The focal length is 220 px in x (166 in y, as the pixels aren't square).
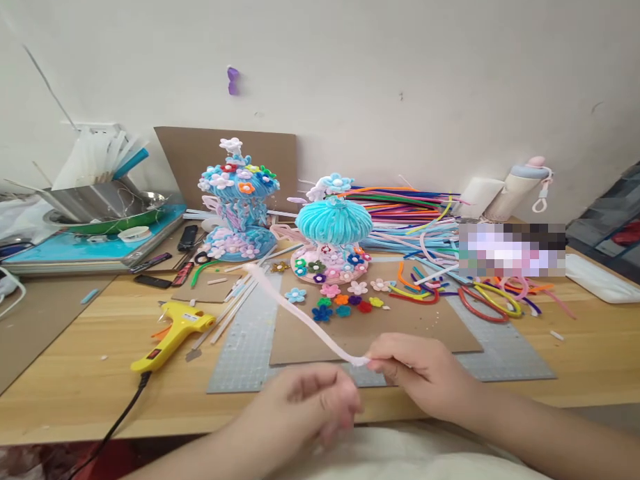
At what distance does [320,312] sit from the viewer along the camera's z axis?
36.3 centimetres

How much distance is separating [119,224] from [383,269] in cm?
54.8

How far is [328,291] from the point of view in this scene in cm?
40.7

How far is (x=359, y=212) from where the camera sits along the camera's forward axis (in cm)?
30.6

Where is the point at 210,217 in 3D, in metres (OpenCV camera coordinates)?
(-0.280, -0.076, 0.580)

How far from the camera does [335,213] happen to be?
0.946ft

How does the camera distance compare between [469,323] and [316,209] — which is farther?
[469,323]

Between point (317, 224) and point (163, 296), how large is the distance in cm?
35.2

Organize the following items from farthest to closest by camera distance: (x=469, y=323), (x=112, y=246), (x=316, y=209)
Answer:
(x=112, y=246)
(x=469, y=323)
(x=316, y=209)

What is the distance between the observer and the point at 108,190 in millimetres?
486

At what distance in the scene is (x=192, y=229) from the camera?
0.57 m

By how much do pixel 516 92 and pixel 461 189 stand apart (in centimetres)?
29.8

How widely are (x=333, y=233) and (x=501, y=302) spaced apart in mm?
358

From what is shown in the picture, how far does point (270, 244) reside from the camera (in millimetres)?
531

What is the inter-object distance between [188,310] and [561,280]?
2.317 ft

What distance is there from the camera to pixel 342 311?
36.8cm

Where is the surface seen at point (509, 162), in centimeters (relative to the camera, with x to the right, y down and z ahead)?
(51.9, -28.2, 57.6)

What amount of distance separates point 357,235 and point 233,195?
236 mm

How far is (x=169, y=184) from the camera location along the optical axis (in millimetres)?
578

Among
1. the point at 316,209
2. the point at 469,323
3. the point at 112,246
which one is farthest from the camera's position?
the point at 112,246

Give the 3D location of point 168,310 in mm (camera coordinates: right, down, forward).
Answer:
(-241, 148, 369)
